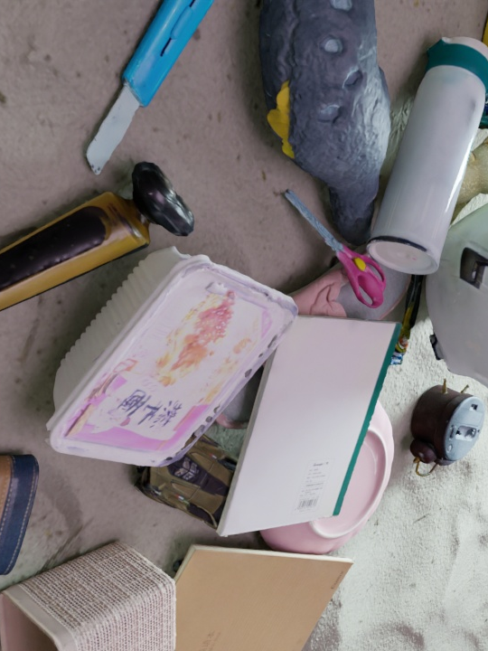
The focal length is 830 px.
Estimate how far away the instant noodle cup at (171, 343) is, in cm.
60.7
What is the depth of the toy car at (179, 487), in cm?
72.8
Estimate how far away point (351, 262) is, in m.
0.722
